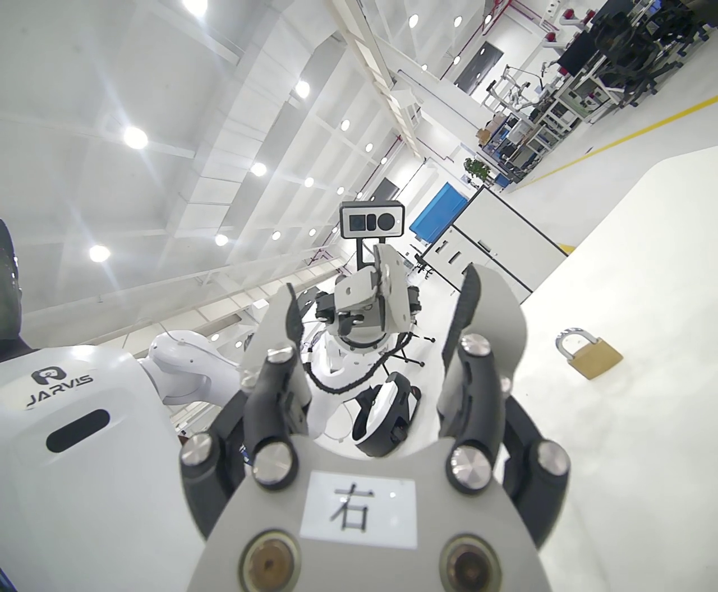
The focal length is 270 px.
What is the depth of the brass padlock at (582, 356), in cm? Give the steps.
Actual size ≈ 4.0 cm
Endpoints: (574, 367), (597, 338)
Size in the image = √((597 − 574)² + (367 − 338)²) = 37 px
Depth = focal length × actual size ÷ size in the image = 270 × 4.0 ÷ 37 = 29.2 cm
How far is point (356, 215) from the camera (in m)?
0.265
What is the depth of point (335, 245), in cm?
648.8
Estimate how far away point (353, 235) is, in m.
0.273
